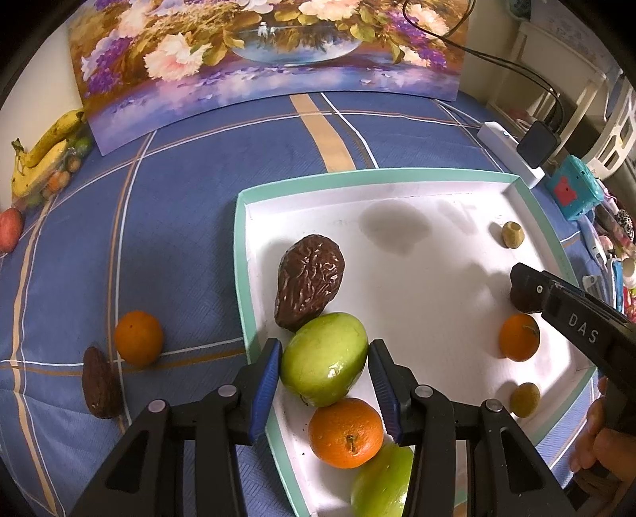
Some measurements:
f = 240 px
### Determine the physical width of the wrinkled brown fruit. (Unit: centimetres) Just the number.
3.4

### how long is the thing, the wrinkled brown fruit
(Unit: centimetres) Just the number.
5.6

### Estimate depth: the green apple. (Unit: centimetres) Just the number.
9.9

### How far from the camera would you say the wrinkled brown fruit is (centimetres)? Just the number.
12.8

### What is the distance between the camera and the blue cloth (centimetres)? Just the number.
17.0

